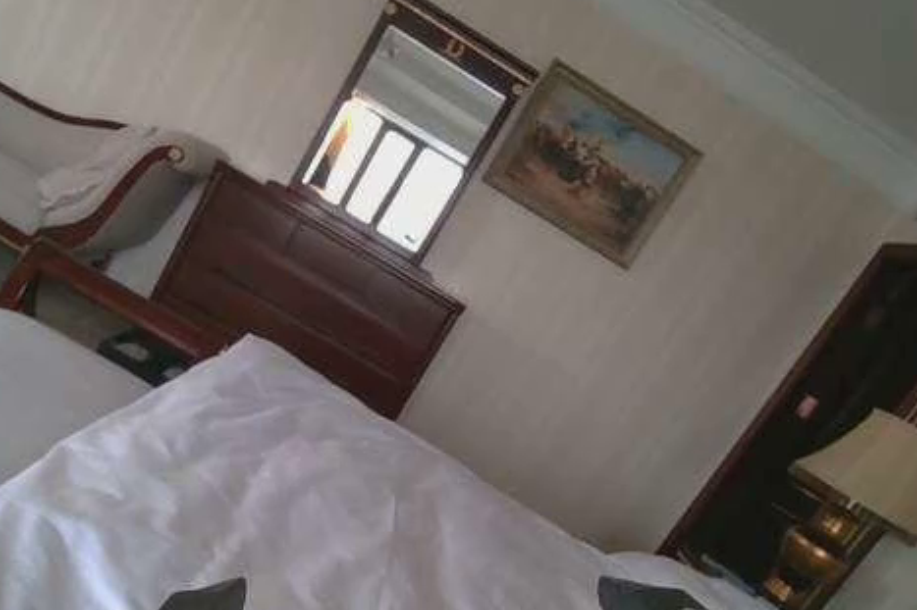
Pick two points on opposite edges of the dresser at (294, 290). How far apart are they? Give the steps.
Actual size ≈ 112.4 cm
Opposite edges: (188, 226), (425, 369)
Apparent size = √((425 - 188)² + (369 - 226)²) = 277 px
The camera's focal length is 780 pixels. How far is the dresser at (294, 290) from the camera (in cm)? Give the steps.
Depth = focal length · actual size / apparent size = 780 · 112.4 / 277 = 316.5 cm
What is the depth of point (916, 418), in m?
2.765
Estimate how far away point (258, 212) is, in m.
3.106
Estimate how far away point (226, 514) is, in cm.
92.9
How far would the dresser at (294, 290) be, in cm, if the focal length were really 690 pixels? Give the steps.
Depth = focal length · actual size / apparent size = 690 · 112.4 / 277 = 280.0 cm
